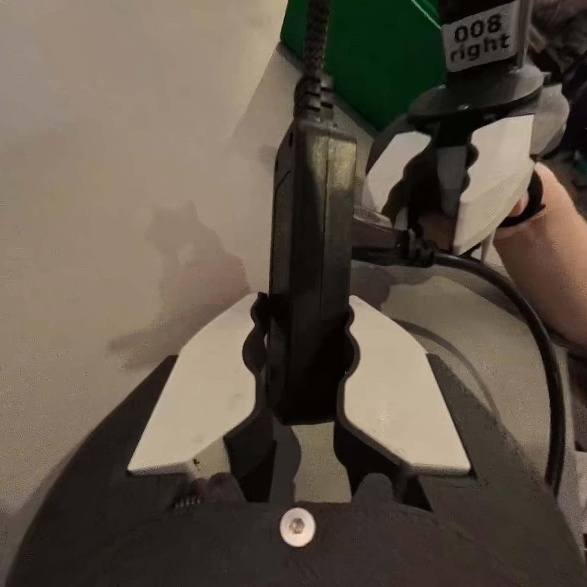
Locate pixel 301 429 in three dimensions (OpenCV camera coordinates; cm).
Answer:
(0.4, 7.9, 16.6)

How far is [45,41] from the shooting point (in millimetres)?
222

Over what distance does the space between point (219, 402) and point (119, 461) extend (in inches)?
0.94

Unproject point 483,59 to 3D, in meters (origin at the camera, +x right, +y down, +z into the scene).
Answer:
(0.119, -0.144, 0.196)

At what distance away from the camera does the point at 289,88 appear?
0.333m

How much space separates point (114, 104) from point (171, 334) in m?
0.170

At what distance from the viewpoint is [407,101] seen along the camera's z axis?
0.340 meters

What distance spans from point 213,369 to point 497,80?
23.1 cm

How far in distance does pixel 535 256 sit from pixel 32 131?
41.9 centimetres

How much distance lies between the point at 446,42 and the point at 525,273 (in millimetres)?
242

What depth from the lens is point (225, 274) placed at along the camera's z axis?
0.635 ft

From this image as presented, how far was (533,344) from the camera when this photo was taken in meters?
0.317

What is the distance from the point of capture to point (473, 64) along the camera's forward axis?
200 mm

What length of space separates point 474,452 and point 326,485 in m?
0.122

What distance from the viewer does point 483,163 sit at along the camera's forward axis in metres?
0.146

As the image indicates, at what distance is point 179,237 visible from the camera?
19.2 cm

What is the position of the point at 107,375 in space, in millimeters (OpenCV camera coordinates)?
(-87, 39, 140)

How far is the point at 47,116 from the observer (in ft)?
0.637
